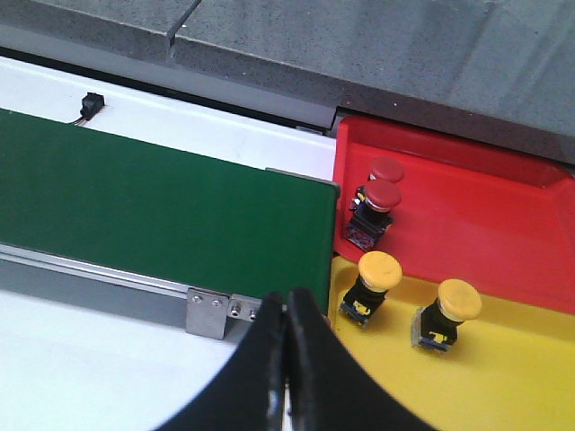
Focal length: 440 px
camera depth of point <283, 401>: 0.072 metres
point <153, 286> depth (from camera): 0.346 metres
range point <384, 371> to point <260, 294>: 0.140 metres
greater camera distance (point <526, 394>, point <291, 20>): Point <291, 20>
measured depth of point <419, 318>: 0.414 metres
